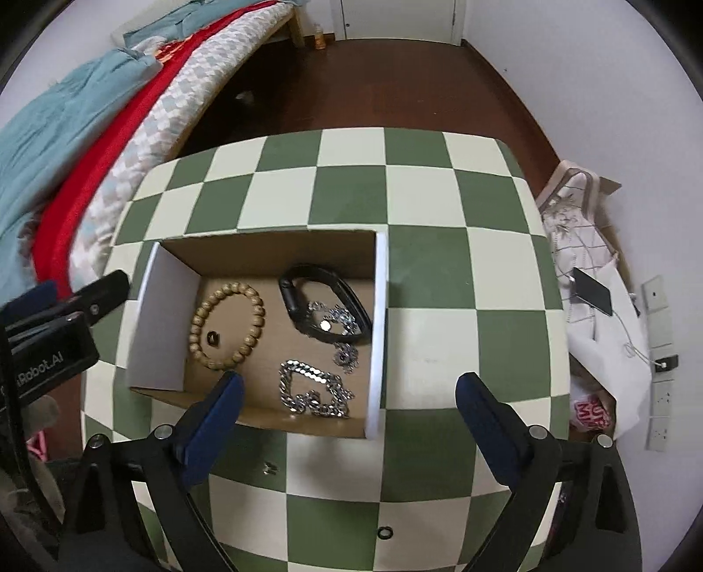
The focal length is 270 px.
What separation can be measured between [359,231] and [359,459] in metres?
0.17

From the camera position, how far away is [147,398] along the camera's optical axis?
8.24 inches

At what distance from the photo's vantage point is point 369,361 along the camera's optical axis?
0.21m

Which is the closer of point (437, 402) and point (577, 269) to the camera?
point (437, 402)

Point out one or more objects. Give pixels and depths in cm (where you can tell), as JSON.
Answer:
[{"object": "watch", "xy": [323, 309], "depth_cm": 22.4}, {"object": "checkered table", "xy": [421, 185], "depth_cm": 25.9}, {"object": "bead bracelet", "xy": [227, 324]}, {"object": "small stud", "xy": [269, 467], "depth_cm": 18.6}, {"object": "chain", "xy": [313, 394]}, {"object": "bed", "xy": [131, 88]}]

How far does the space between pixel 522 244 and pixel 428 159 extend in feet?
0.46

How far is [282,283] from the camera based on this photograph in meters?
0.20

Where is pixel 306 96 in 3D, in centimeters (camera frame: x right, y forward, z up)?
(-21.1, 103.2, 97.8)

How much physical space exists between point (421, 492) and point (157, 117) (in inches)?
30.28

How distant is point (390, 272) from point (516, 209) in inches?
6.44

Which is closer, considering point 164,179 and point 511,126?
point 164,179

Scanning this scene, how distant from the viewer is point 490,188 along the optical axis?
253 mm

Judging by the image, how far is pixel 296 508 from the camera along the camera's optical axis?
173 mm

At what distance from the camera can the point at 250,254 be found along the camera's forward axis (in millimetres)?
199

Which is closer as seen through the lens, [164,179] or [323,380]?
[323,380]

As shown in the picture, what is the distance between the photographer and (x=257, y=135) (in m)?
0.95

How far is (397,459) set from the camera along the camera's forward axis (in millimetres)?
183

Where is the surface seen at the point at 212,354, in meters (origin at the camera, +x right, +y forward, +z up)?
(-0.124, 0.218, -0.051)
